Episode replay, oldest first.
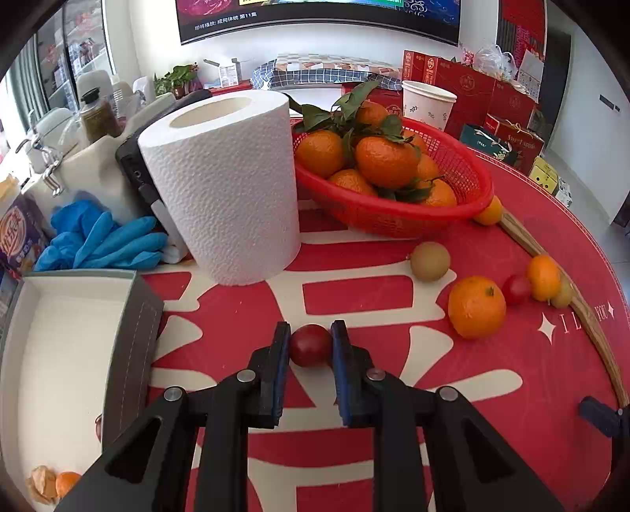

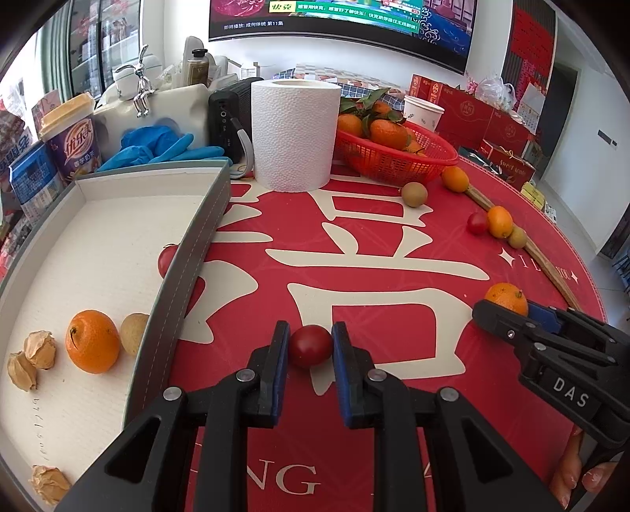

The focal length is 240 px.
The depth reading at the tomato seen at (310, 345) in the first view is 10.3 cm.
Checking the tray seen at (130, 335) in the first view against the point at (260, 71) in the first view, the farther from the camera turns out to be the point at (260, 71) in the first view.
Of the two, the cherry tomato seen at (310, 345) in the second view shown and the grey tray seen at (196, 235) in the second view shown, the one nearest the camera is the cherry tomato.
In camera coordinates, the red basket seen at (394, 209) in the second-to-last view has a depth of 11.2 cm.
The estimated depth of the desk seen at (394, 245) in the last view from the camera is 18.1 cm.
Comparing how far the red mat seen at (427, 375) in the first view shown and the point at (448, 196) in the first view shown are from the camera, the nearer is the red mat seen at (427, 375) in the first view shown.
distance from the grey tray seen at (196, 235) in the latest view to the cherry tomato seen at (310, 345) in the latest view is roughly 9.1 cm
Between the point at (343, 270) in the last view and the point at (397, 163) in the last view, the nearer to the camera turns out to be the point at (343, 270) in the last view.
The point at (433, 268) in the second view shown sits 16.9 cm from the camera.
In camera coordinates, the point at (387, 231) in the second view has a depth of 19.1 cm.
